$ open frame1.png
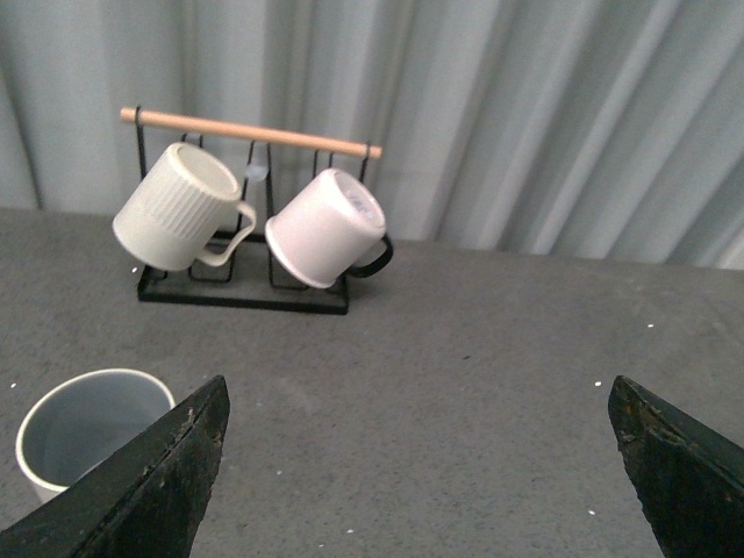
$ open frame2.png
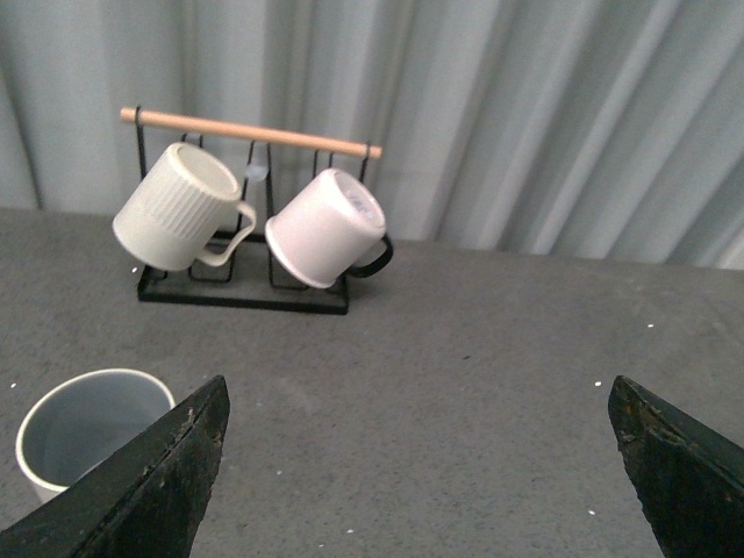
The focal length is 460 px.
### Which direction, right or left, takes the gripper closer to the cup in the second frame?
left

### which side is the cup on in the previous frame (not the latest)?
left

